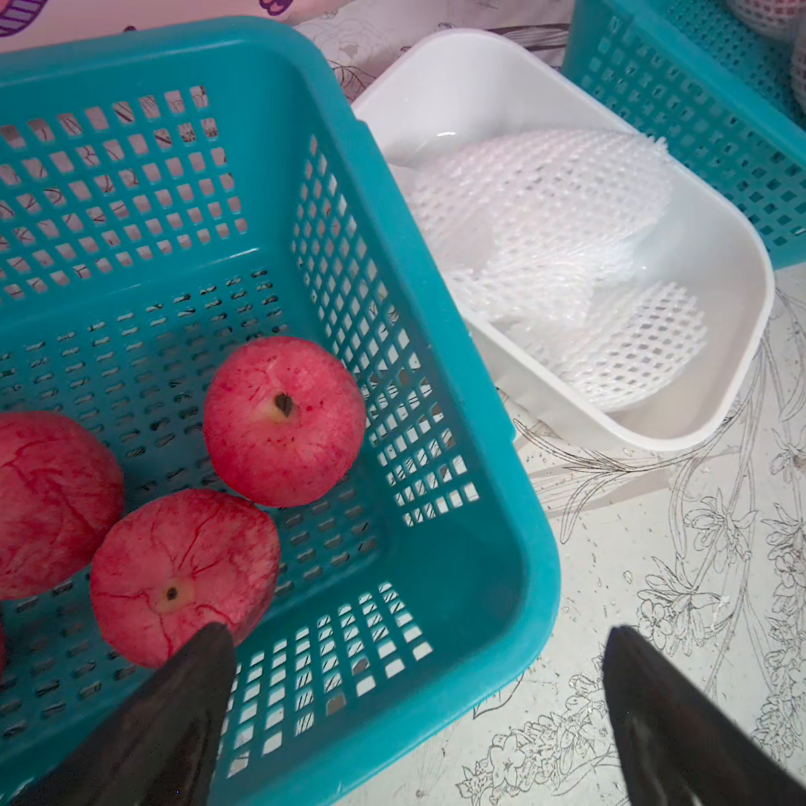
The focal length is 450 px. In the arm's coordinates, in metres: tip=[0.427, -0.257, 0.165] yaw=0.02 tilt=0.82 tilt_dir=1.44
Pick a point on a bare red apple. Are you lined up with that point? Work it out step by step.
Bare red apple: pixel (7, 496)
Going straight down, the gripper lands at: (381, 608)
Gap right in the picture ≈ -0.136 m
Gap up in the picture ≈ 0.038 m
Picture right, in the arm's axes = (cos(yaw), sin(yaw)) = (cos(0.02), sin(0.02)) = (1.000, 0.020)
Picture up, in the arm's axes = (-sin(yaw), cos(yaw)) = (-0.020, 1.000)
Move = gap right × picture right + gap up × picture up = -0.136 × (1.000, 0.020) + 0.038 × (-0.020, 1.000) = (-0.137, 0.035) m
Target = tip + move = (0.427, -0.257) + (-0.137, 0.035) = (0.290, -0.222) m
Distance to move = √((-0.137)² + 0.035²) = 0.141 m
Lined up (within 0.02 m)? 0.141 ≥ 0.02, so no
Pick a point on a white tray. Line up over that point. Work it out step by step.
White tray: pixel (467, 88)
Going straight down, the gripper lands at: (381, 608)
Gap right in the picture ≈ 0.047 m
Gap up in the picture ≈ 0.289 m
Picture right, in the arm's axes = (cos(yaw), sin(yaw)) = (cos(0.02), sin(0.02)) = (1.000, 0.020)
Picture up, in the arm's axes = (-sin(yaw), cos(yaw)) = (-0.020, 1.000)
Move = gap right × picture right + gap up × picture up = 0.047 × (1.000, 0.020) + 0.289 × (-0.020, 1.000) = (0.041, 0.290) m
Target = tip + move = (0.427, -0.257) + (0.041, 0.290) = (0.468, 0.033) m
Distance to move = √(0.041² + 0.290²) = 0.293 m
Lined up before moving (within 0.02 m)? 0.293 ≥ 0.02, so no
